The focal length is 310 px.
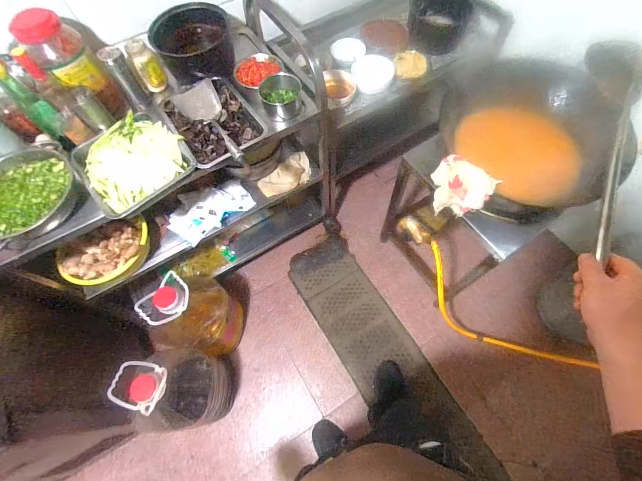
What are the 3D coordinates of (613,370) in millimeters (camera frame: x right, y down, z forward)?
(352, 157, 378)

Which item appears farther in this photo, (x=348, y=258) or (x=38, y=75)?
(x=348, y=258)

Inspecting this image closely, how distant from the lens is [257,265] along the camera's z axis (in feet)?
5.152

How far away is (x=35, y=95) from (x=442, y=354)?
5.380 ft

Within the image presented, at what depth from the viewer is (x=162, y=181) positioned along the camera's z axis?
2.462ft

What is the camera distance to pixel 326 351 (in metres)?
1.391

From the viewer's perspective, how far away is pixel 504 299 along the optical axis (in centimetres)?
142.4

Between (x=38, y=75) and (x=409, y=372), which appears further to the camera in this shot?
(x=409, y=372)

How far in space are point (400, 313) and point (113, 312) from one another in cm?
114.2

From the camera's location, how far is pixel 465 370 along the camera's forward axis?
1.345 metres

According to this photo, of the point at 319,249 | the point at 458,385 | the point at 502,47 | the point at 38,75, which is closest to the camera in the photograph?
the point at 38,75

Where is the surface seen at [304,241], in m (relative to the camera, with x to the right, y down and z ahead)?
(-0.084, 0.003, 1.587)

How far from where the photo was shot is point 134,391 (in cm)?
87.7

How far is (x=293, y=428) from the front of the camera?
1246 millimetres

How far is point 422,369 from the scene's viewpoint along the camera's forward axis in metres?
1.334

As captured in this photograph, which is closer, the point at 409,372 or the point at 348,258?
the point at 409,372

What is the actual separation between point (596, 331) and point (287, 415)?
1.152 m

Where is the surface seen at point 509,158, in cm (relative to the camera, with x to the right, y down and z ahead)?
(58.1, -25.3, 97.2)

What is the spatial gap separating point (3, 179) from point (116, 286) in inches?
15.89

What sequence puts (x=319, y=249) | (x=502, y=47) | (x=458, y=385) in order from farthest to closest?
(x=319, y=249)
(x=458, y=385)
(x=502, y=47)

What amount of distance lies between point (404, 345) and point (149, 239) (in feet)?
3.594

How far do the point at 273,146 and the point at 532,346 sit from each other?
1.335m

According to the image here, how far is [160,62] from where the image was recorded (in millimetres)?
920
